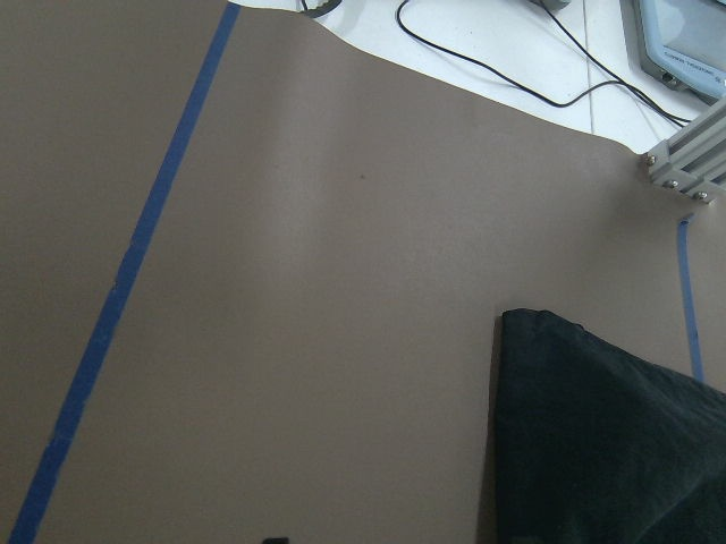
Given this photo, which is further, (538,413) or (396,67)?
(396,67)

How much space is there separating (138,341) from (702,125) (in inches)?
17.25

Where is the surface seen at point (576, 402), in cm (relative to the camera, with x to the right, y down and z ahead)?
(13.7, 8.2, 34.0)

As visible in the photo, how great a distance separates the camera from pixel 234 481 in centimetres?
26.8

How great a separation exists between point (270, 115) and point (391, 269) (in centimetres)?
13.6

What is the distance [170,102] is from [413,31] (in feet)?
1.177

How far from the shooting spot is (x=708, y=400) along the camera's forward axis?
1.256ft

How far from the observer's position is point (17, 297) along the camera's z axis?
270mm

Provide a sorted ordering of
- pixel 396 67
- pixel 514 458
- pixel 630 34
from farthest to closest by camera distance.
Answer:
pixel 630 34, pixel 396 67, pixel 514 458

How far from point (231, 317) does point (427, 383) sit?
0.123 meters

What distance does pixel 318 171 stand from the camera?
0.359 meters

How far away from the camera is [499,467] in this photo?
31.4cm

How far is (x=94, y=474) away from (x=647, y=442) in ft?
1.021

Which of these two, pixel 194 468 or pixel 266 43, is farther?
pixel 266 43

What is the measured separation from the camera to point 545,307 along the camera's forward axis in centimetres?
37.3

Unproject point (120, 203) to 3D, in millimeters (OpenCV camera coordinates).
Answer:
(-141, -42, 307)

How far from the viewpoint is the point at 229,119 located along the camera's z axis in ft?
1.157

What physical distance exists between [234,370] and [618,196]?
345mm

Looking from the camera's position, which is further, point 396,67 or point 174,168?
point 396,67

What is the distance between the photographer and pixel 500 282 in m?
0.370

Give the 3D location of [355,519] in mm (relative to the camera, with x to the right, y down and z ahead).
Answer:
(-4, 129, 278)

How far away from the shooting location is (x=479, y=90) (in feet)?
1.968

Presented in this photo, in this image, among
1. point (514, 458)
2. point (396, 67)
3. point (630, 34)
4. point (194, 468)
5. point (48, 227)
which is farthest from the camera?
point (630, 34)
